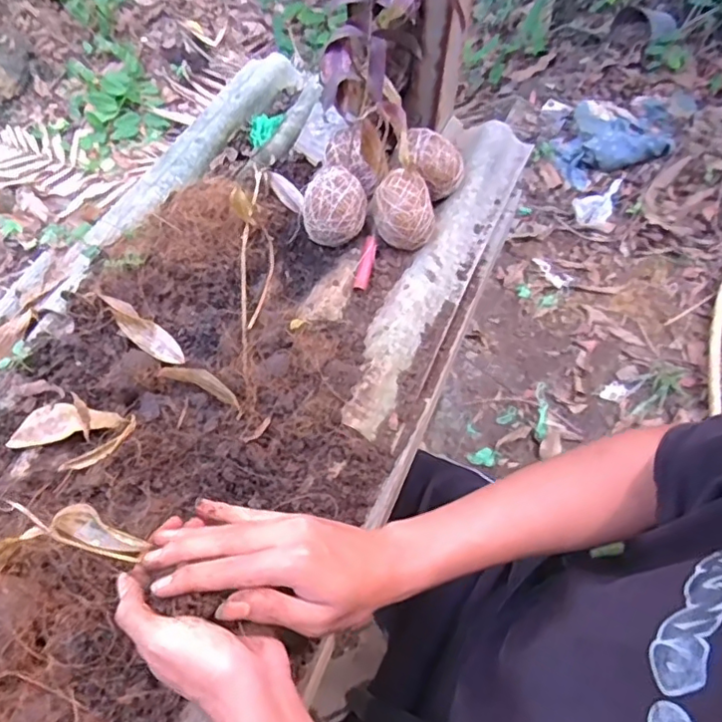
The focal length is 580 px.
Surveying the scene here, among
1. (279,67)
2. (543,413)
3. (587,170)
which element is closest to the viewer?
(279,67)

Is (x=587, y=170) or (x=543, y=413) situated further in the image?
(x=587, y=170)

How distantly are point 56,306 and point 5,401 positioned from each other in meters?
0.097

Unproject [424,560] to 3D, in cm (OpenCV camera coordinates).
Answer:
(4.3, 13.3, 38.9)

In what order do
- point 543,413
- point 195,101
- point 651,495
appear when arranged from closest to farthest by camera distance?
point 651,495, point 543,413, point 195,101

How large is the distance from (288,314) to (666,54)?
1.808m

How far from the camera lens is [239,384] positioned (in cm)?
49.4

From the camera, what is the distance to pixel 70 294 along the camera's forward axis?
544mm

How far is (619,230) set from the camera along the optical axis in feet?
5.054

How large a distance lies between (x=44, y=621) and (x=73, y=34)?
2543 millimetres

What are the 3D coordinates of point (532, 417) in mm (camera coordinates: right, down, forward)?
(374, 124, 1265)

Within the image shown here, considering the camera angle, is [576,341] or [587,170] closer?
[576,341]

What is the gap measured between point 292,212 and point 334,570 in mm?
380

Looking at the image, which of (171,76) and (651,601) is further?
(171,76)

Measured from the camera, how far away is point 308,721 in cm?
33.7

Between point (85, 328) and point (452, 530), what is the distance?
373mm

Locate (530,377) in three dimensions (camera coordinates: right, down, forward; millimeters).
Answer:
(386, 38, 1323)

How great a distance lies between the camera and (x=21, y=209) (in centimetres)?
194.7

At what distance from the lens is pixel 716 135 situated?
157.3cm

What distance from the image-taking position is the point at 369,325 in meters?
0.558

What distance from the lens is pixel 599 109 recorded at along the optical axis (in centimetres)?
168.1

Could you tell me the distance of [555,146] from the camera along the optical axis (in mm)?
1613

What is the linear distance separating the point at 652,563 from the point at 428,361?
0.833 feet
